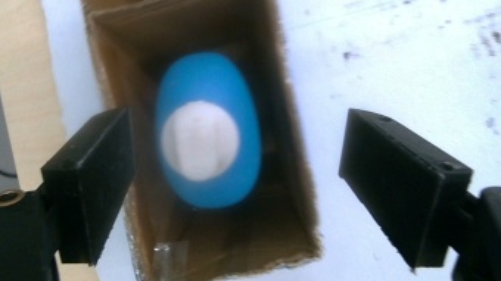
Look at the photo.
Before I go further, how long is the blue bottle?
~8.0 centimeters
Estimate depth: the blue bottle.
~12.7 centimeters
